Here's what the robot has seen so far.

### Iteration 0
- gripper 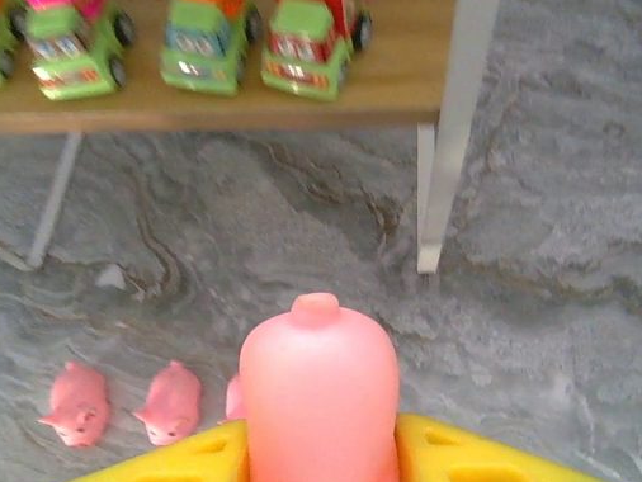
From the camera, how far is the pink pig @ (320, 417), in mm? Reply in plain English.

Looking through the camera, the pink pig @ (320, 417) is about 71 mm away.

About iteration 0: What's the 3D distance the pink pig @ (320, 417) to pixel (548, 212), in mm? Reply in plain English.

From the pink pig @ (320, 417) to pixel (548, 212) it is 309 mm.

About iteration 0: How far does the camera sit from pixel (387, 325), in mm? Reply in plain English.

Pixel (387, 325) is at a depth of 314 mm.


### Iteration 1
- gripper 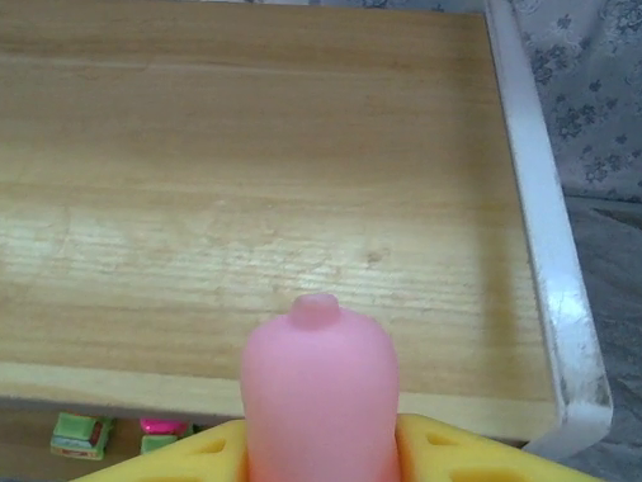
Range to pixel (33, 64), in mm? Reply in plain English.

Relative to the camera, pixel (33, 64) sits at a depth of 216 mm.

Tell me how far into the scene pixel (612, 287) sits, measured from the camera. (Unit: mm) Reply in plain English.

The z-distance from the camera to pixel (612, 287) is 537 mm.


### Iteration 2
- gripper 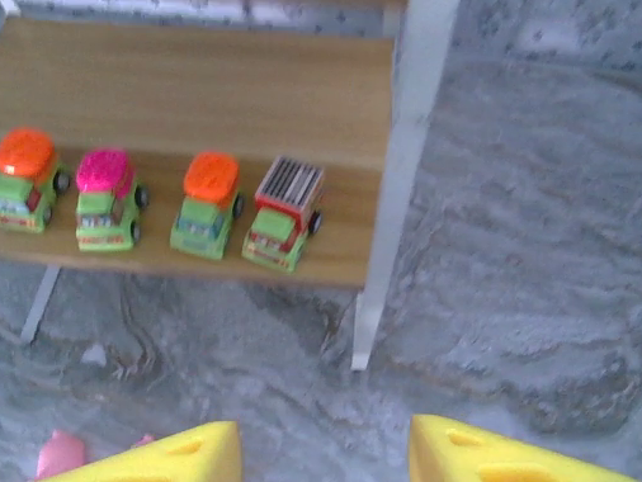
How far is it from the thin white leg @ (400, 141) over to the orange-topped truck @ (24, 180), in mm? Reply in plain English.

Taking depth into account, the thin white leg @ (400, 141) and the orange-topped truck @ (24, 180) are 211 mm apart.


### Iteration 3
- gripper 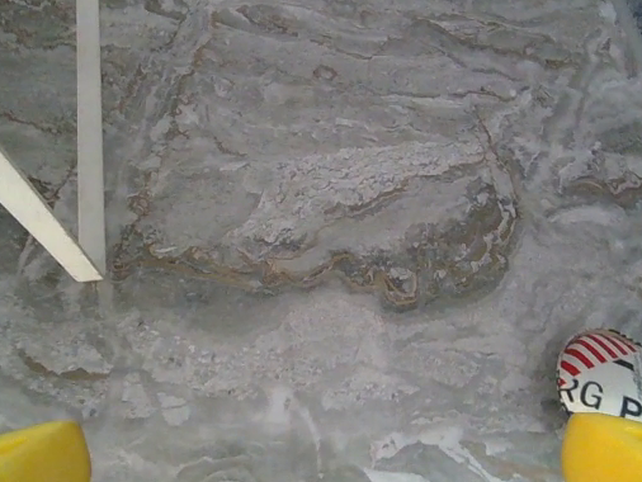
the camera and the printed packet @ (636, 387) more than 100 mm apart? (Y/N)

Y


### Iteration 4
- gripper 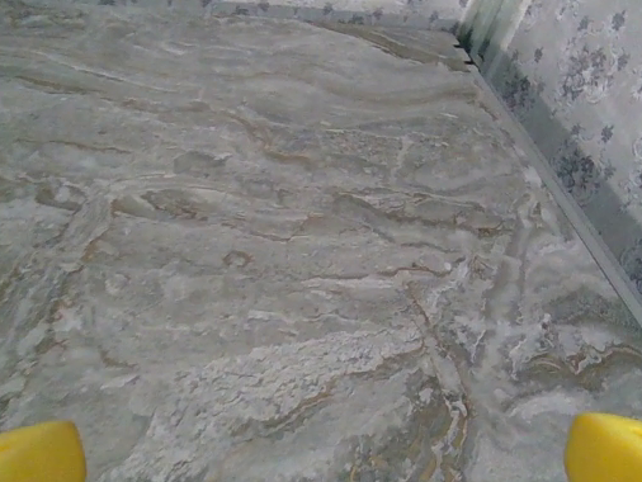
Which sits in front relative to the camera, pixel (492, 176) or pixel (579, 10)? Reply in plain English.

From the camera's viewpoint, the closer of pixel (492, 176) and pixel (579, 10) is pixel (492, 176).

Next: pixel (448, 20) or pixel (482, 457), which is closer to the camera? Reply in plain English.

In the comparison between pixel (448, 20) and pixel (482, 457), the closer to the camera is pixel (482, 457).

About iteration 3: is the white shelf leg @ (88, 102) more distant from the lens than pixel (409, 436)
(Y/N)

Y

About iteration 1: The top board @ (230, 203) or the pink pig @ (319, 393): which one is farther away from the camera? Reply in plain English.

When the top board @ (230, 203) and the pink pig @ (319, 393) are compared by camera distance, the farther is the top board.

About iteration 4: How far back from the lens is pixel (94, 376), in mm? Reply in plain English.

The camera is separated from pixel (94, 376) by 215 mm.

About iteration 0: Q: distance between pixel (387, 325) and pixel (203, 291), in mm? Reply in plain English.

The straight-line distance between pixel (387, 325) and pixel (203, 291) is 126 mm.

